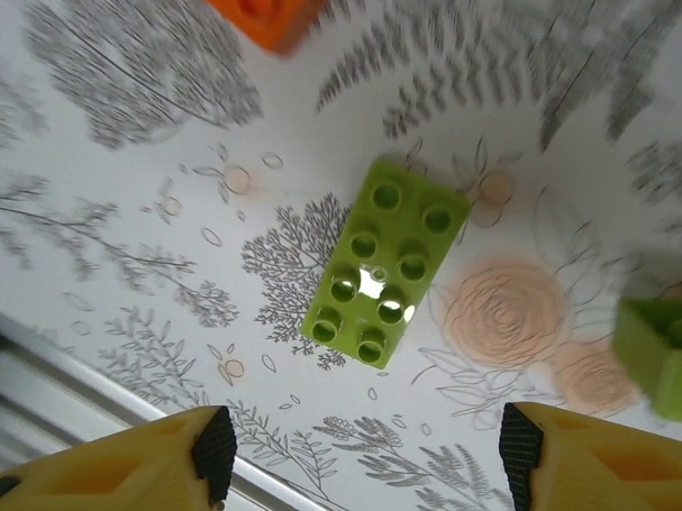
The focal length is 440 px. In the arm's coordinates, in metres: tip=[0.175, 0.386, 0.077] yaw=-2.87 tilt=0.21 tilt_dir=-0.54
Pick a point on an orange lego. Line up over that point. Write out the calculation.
Orange lego: pixel (275, 16)
Where the gripper would land: (387, 325)
Offset right in the picture ≈ -0.027 m
Offset up in the picture ≈ 0.087 m
Picture right, in the arm's axes = (cos(yaw), sin(yaw)) = (cos(-2.87), sin(-2.87)) = (-0.963, -0.268)
Picture up, in the arm's axes = (-sin(yaw), cos(yaw)) = (0.268, -0.963)
Move = offset right × picture right + offset up × picture up = -0.027 × (-0.963, -0.268) + 0.087 × (0.268, -0.963) = (0.049, -0.077) m
Goal = tip + move = (0.175, 0.386) + (0.049, -0.077) = (0.224, 0.309) m
Length of the move = √(0.049² + (-0.077)²) = 0.091 m
Lined up before moving (within 0.02 m)? 0.091 ≥ 0.02, so no
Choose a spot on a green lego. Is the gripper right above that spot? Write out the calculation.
Green lego: pixel (406, 220)
Where the gripper would land: (387, 325)
Offset right in the picture ≈ 0.005 m
Offset up in the picture ≈ 0.034 m
Picture right, in the arm's axes = (cos(yaw), sin(yaw)) = (cos(-2.87), sin(-2.87)) = (-0.963, -0.268)
Picture up, in the arm's axes = (-sin(yaw), cos(yaw)) = (0.268, -0.963)
Move = offset right × picture right + offset up × picture up = 0.005 × (-0.963, -0.268) + 0.034 × (0.268, -0.963) = (0.004, -0.034) m
Goal = tip + move = (0.175, 0.386) + (0.004, -0.034) = (0.179, 0.352) m
Length of the move = √(0.004² + (-0.034)²) = 0.034 m
Lined up (within 0.02 m)? 0.034 ≥ 0.02, so no
